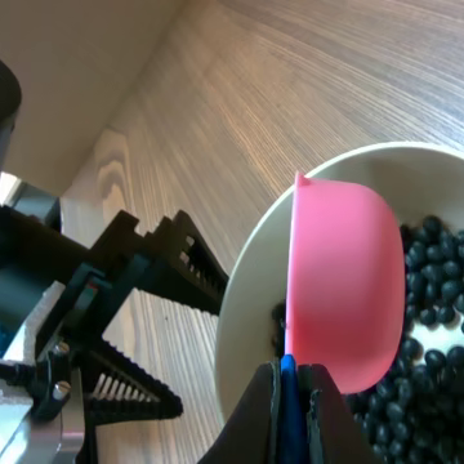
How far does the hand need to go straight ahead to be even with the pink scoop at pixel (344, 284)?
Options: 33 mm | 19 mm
33 mm
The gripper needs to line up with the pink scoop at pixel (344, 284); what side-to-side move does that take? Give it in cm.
1.4 cm to the right
